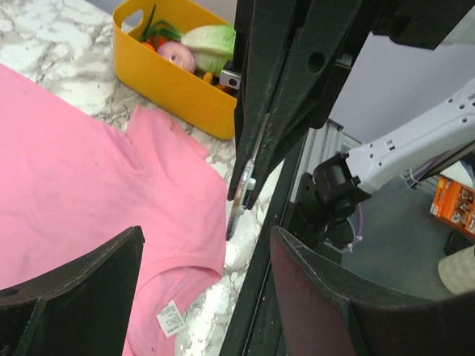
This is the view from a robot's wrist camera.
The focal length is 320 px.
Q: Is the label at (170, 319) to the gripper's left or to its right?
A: left
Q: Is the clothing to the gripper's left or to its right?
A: left
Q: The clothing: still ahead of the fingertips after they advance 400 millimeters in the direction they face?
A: no
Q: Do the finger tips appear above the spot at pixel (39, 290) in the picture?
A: yes
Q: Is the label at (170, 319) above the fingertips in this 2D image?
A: no
